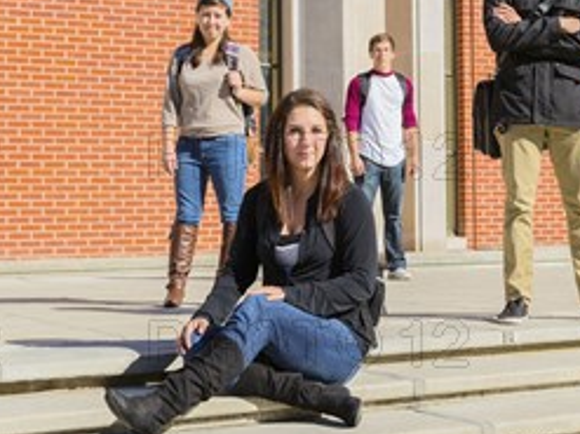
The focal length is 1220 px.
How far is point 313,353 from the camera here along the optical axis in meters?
4.48

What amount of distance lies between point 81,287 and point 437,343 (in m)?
4.49

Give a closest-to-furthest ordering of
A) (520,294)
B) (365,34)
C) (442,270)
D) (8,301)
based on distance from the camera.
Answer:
(520,294) → (8,301) → (442,270) → (365,34)

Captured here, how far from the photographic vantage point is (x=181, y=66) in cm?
687

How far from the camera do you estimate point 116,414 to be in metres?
4.18

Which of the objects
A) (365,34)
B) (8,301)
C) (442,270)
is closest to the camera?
(8,301)

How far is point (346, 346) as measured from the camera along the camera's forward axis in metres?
4.53

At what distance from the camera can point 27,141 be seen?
11.4 m

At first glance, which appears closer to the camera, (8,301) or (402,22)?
(8,301)

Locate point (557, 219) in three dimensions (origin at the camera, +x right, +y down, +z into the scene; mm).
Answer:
(3028, 27, 13598)

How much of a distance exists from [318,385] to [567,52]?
2.55 m

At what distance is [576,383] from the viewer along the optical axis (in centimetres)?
526

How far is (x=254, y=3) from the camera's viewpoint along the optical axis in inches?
490

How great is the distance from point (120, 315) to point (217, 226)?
18.5 ft

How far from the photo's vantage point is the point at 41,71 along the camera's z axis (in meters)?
11.4

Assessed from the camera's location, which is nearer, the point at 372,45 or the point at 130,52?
the point at 372,45

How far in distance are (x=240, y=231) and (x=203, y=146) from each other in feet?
6.78

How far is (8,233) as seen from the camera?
37.1 ft

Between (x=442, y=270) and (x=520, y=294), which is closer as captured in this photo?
(x=520, y=294)

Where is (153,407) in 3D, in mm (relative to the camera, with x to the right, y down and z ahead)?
(-458, 644, 4171)

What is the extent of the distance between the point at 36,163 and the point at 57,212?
0.49m

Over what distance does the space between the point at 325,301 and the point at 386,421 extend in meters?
0.51

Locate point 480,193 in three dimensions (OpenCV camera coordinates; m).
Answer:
(2.07, -0.26, 13.16)
